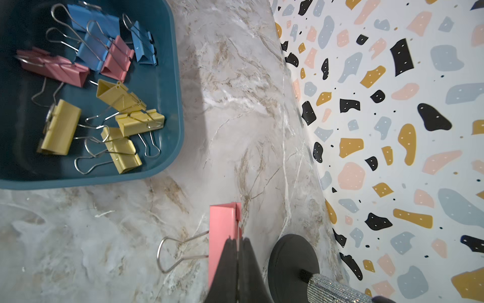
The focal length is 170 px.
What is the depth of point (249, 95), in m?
0.36
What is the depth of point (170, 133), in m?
0.22
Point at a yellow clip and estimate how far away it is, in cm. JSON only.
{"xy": [138, 122], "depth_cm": 21.0}
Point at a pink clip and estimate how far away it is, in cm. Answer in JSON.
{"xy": [56, 67], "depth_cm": 18.8}
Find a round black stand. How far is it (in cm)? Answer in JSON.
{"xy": [293, 255], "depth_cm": 28.8}
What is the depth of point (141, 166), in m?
0.22
